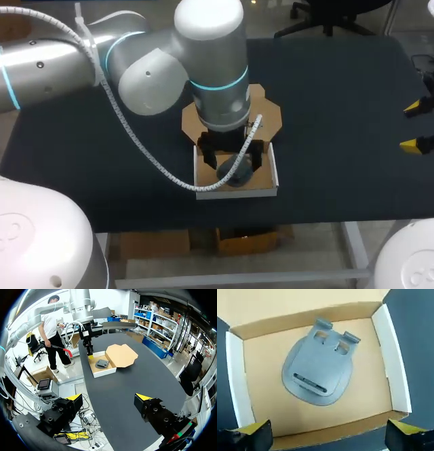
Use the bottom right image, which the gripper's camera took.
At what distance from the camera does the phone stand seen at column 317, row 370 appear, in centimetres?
19.5 centimetres
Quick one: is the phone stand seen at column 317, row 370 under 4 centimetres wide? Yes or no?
no
